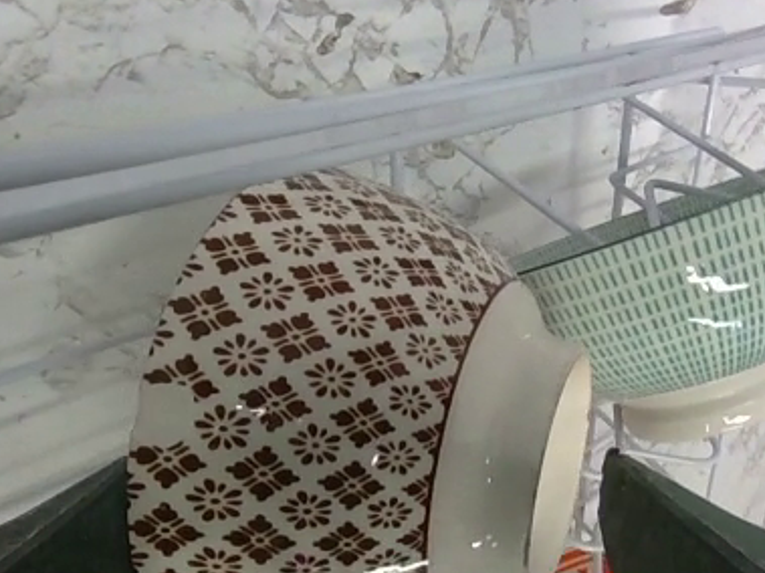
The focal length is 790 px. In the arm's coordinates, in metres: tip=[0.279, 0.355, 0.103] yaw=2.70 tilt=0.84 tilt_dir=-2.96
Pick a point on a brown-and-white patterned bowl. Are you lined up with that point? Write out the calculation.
Brown-and-white patterned bowl: pixel (358, 436)
Going straight down, the gripper lands at: (373, 473)
Offset right in the image ≈ -0.015 m
Offset up in the image ≈ 0.018 m
Image right, in the arm's axes = (cos(yaw), sin(yaw)) = (cos(2.70), sin(2.70)) = (-0.904, 0.427)
Image up, in the arm's axes = (-sin(yaw), cos(yaw)) = (-0.427, -0.904)
Move = offset right × image right + offset up × image up = -0.015 × (-0.904, 0.427) + 0.018 × (-0.427, -0.904) = (0.006, -0.023) m
Goal = tip + move = (0.279, 0.355) + (0.006, -0.023) = (0.285, 0.332) m
Distance to move = √(0.006² + (-0.023)²) = 0.024 m
Lined up (within 0.02 m)? 0.024 ≥ 0.02, so no
